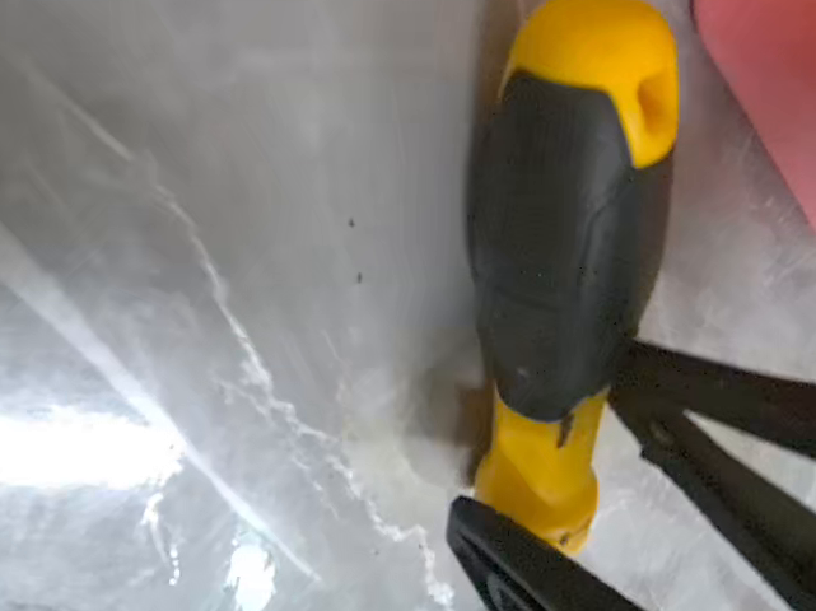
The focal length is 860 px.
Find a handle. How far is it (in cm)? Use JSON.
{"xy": [576, 149], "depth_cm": 13.4}
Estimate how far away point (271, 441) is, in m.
0.152
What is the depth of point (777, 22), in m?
0.165
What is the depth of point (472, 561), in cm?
15.6
